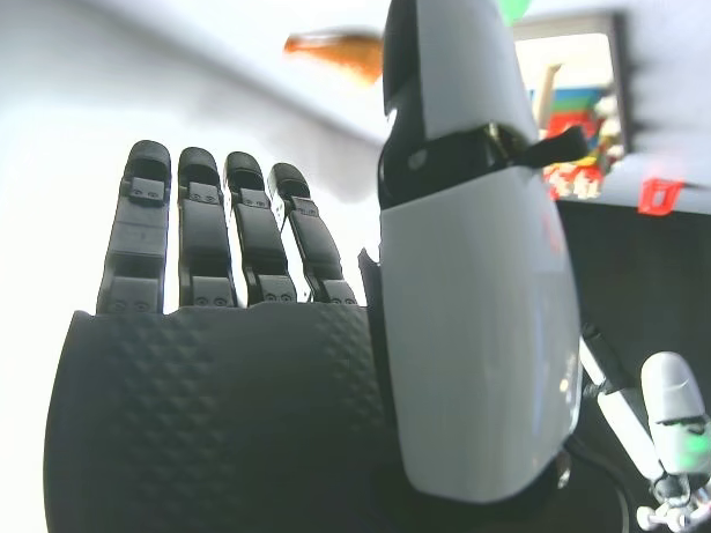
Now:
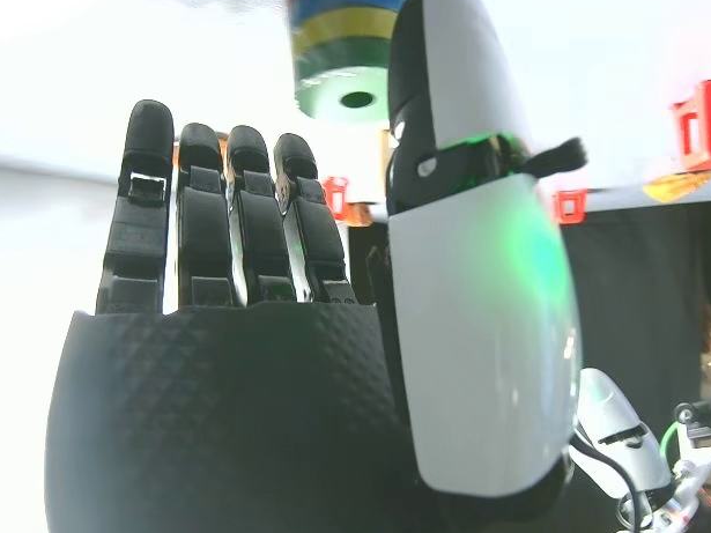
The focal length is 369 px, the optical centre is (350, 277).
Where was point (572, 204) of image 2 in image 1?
[662, 196]
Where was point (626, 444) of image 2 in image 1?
[687, 429]
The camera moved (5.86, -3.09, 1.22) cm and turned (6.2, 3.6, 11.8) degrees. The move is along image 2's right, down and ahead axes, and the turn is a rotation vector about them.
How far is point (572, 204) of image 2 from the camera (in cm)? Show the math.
Match in image 1: (662, 196)
Lens distortion: too large to triangulate
Estimated depth ~ 46.7 cm
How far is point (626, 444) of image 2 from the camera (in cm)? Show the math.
Match in image 1: (687, 429)
Lens distortion: too large to triangulate
Estimated depth ~ 26.6 cm
